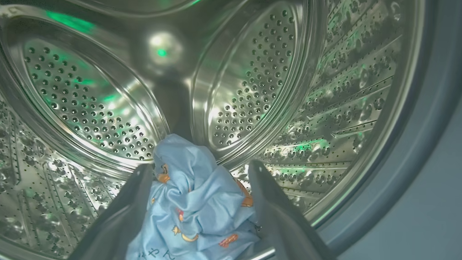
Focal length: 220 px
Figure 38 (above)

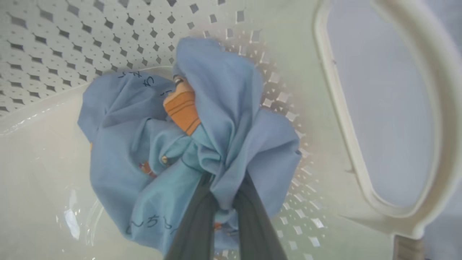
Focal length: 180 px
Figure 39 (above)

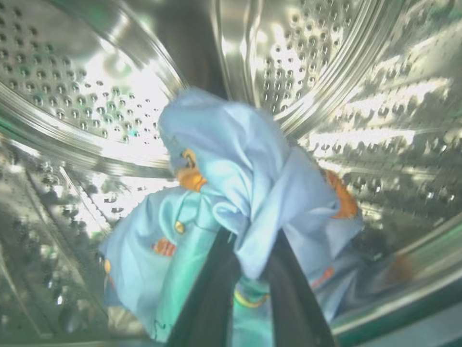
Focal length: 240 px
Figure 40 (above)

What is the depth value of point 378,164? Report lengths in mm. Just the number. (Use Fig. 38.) 145
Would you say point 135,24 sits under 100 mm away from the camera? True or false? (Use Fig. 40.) false
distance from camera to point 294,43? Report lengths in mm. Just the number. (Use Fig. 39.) 82
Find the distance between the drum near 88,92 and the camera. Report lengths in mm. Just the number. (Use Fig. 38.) 363
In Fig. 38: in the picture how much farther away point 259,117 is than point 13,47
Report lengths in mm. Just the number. 156
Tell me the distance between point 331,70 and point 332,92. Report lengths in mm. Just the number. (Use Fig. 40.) 27
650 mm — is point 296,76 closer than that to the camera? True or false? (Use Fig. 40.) true
